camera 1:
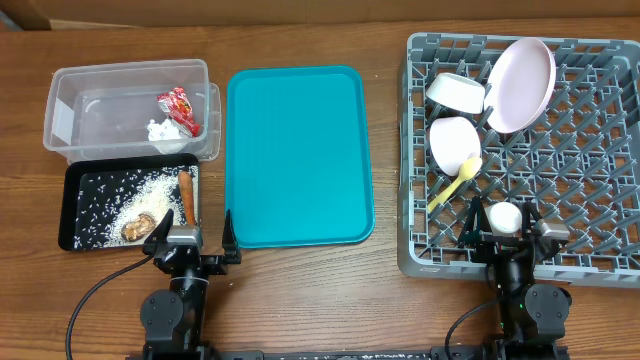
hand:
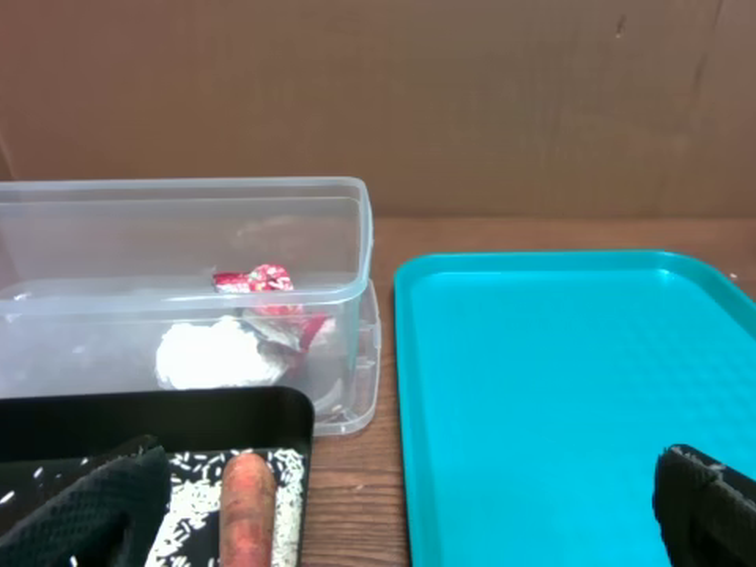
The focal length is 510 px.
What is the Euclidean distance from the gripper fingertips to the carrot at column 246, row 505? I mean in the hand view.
183 millimeters
